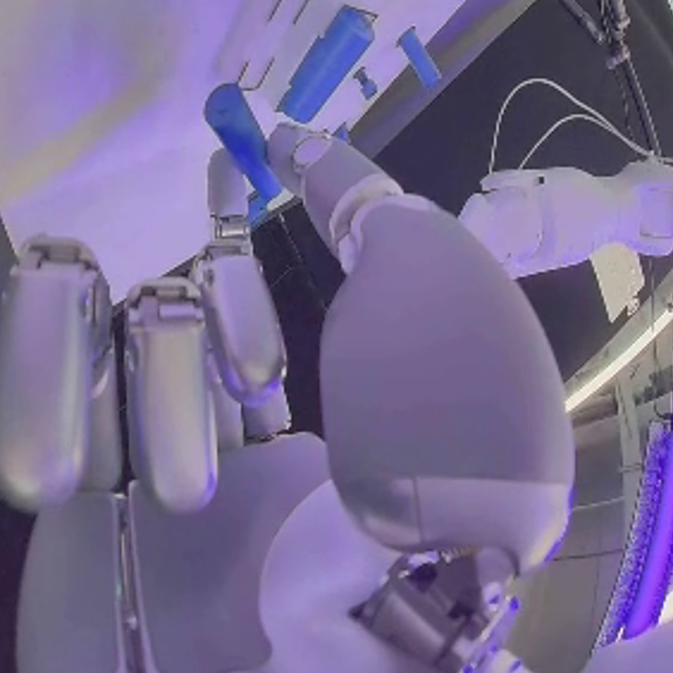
1. depth of pixel [247, 70]
Give it in inches.
4.8
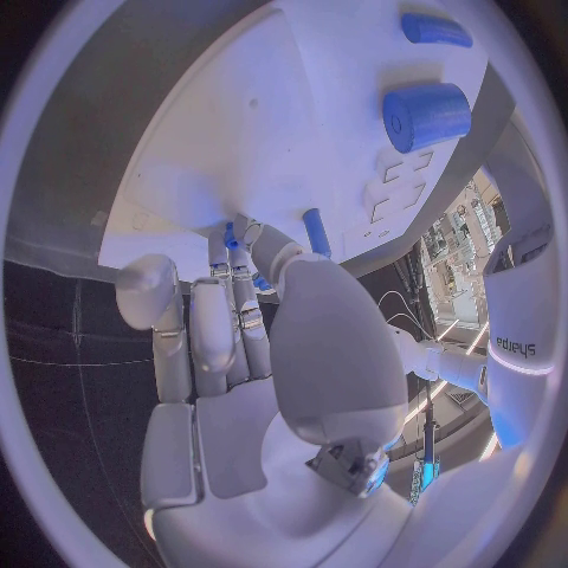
2. depth of pixel [315, 199]
Give it in inches.
5.6
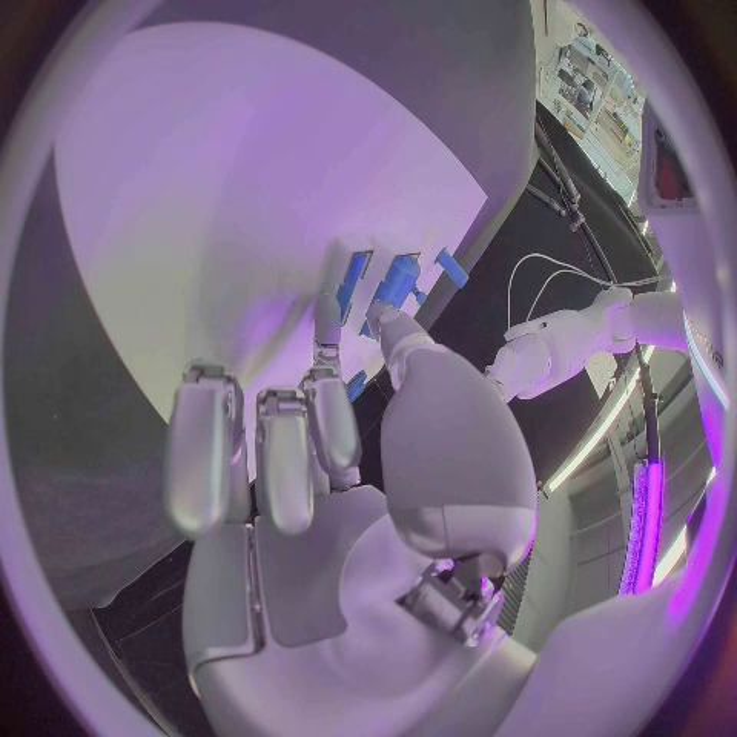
3. depth of the block at pixel [352, 280]
Give it in inches.
4.4
